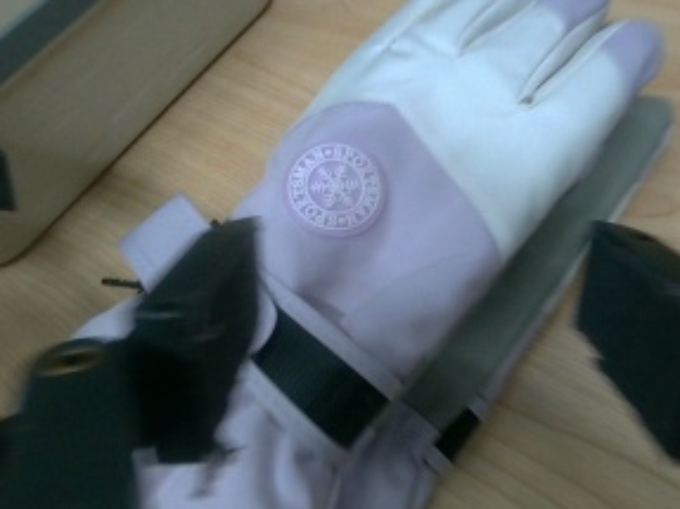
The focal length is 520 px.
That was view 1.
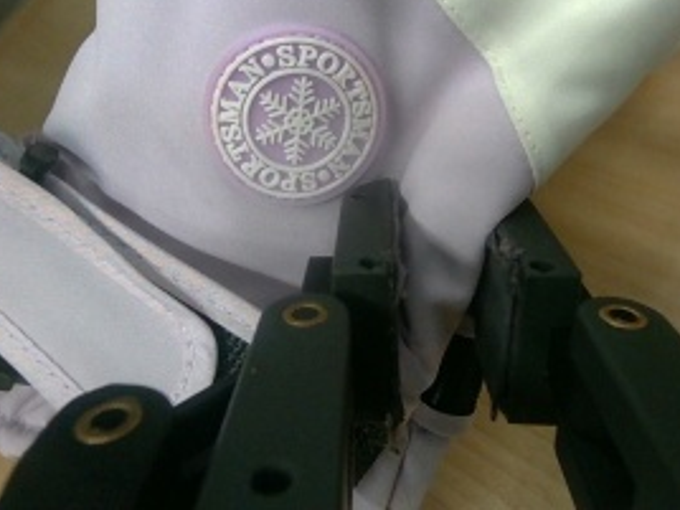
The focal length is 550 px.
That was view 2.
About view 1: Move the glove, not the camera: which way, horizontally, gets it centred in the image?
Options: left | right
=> left
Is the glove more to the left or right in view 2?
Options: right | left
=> left
